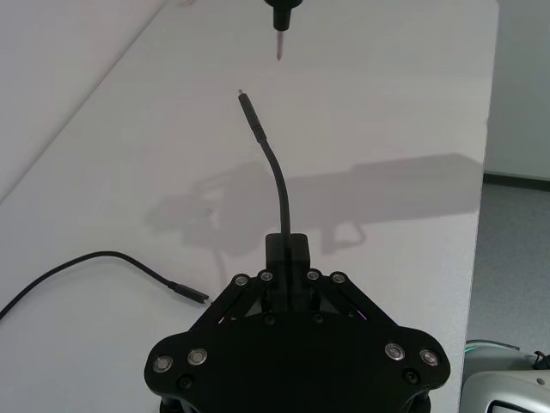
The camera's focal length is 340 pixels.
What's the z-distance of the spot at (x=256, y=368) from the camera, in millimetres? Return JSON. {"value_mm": 96}
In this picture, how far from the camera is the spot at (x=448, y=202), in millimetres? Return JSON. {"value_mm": 301}
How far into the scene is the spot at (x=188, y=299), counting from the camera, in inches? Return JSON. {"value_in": 11.2}
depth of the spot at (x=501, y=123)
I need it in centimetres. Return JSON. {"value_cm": 108.9}
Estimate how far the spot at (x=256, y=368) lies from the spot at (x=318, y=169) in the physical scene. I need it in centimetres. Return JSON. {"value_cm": 26.0}
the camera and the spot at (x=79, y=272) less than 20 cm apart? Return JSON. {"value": false}
